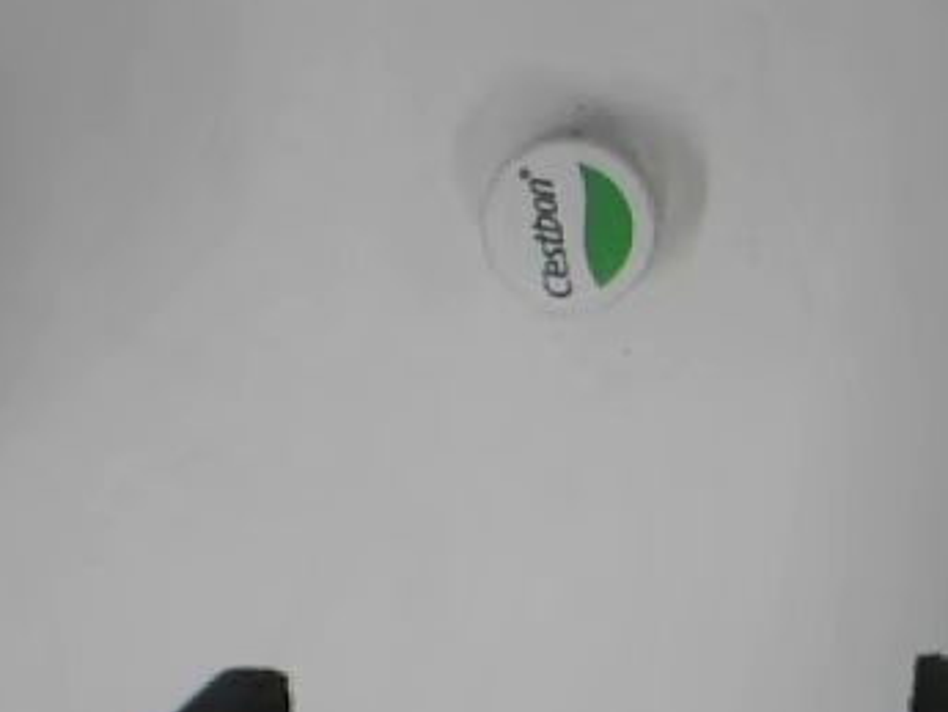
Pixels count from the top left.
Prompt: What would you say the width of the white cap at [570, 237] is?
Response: about 1.2 inches

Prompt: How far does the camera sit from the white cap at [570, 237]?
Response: about 9.2 inches

